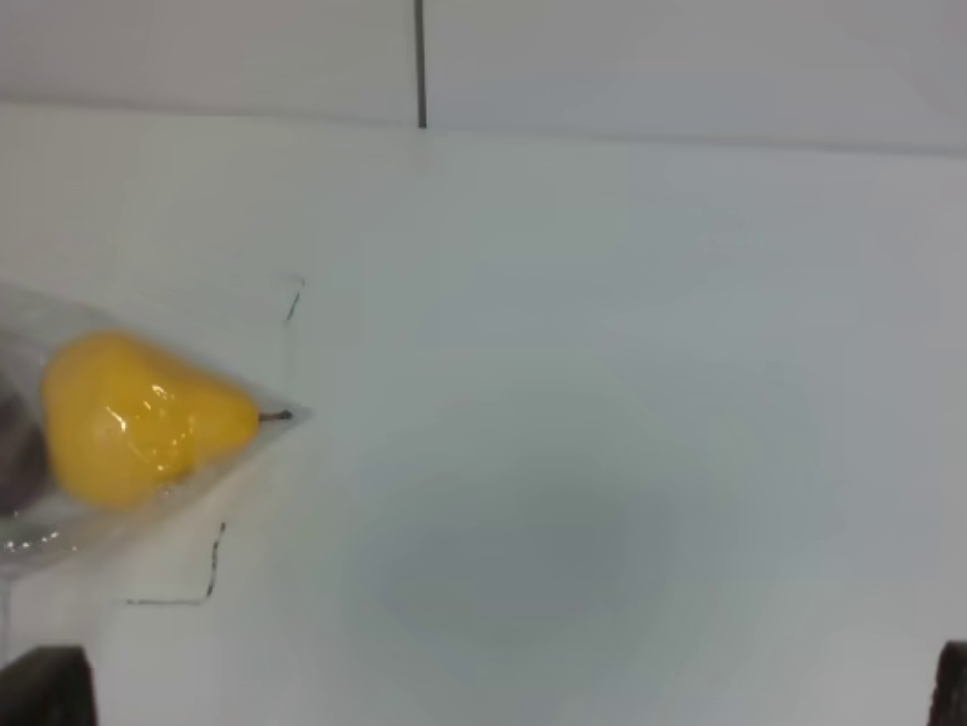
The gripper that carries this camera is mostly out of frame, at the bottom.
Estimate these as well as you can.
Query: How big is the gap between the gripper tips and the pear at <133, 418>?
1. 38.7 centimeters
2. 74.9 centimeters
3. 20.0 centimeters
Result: 1
